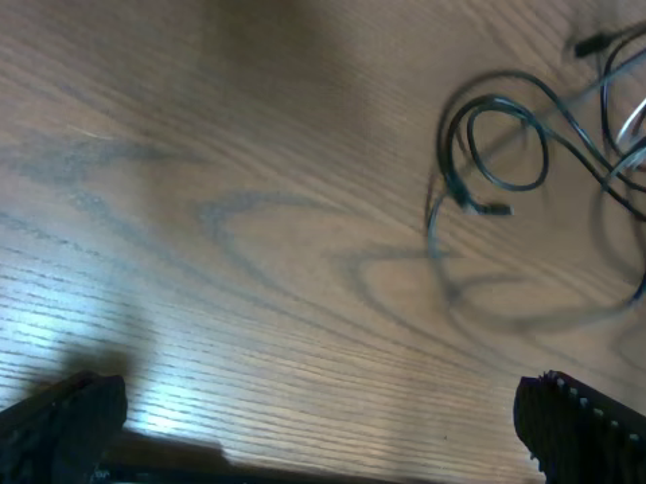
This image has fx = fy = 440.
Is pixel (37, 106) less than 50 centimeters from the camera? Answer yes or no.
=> Yes.
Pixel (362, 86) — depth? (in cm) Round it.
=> Close to 33 centimeters.
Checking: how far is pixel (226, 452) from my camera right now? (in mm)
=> I'd say 309 millimeters.
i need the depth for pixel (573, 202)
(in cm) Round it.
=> Depth: 42 centimeters.
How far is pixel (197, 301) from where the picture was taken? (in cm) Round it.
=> 29 centimeters or so.
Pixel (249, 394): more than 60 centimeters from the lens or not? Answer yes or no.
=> No.
